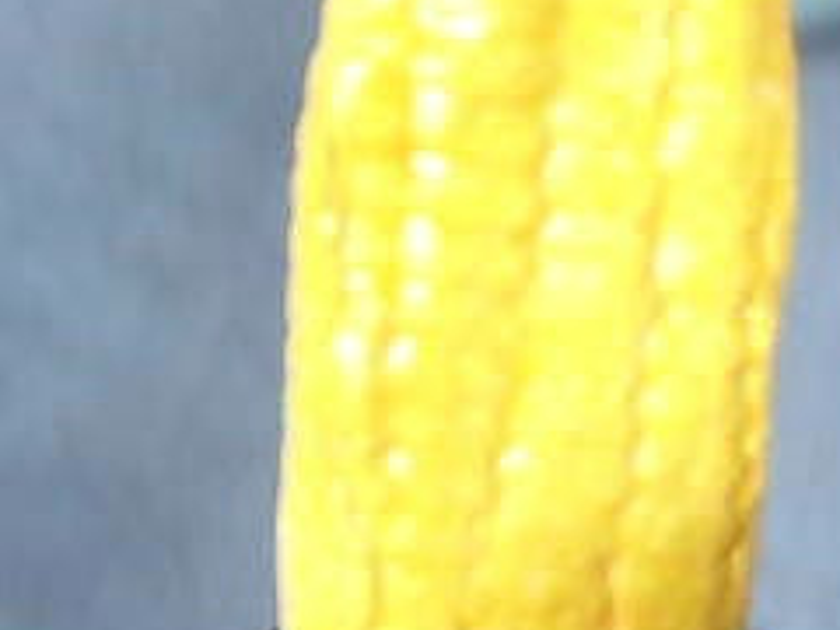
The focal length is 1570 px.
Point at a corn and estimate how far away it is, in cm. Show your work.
Location: (544, 215)
Endpoints: (289, 379), (768, 398)
Span in the image = sqrt((768 - 289)^2 + (398 - 379)^2) = 479 px
Actual span ≈ 3.4 cm
Distance = focal length * actual span / span in the image = 1570 * 3.4 / 479 = 11.1 cm
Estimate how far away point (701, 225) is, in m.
0.11
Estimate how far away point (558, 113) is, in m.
0.11
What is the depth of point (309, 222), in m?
0.11
